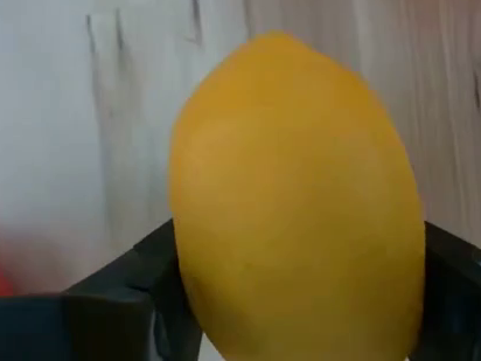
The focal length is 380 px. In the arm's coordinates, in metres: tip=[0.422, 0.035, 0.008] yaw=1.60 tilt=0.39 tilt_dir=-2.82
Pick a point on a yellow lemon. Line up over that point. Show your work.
Yellow lemon: at (298, 198)
Going straight down, the gripper lands at: (294, 220)
Error right in the image ≈ 0.002 m
Error up in the image ≈ 0.010 m
Image right, in the arm's axes = (cos(yaw), sin(yaw)) = (cos(1.60), sin(1.60)) = (-0.029, 1.000)
Image up, in the arm's axes = (-sin(yaw), cos(yaw)) = (-1.000, -0.029)
Move = error right × image right + error up × image up = 0.002 × (-0.029, 1.000) + 0.010 × (-1.000, -0.029) = (-0.010, 0.002) m
New position = tip + move = (0.422, 0.035) + (-0.010, 0.002) = (0.412, 0.037) m
Length of the move = √((-0.010)² + 0.002²) = 0.010 m
Lined up before the move (within 0.02 m)? 0.010 < 0.02, so yes
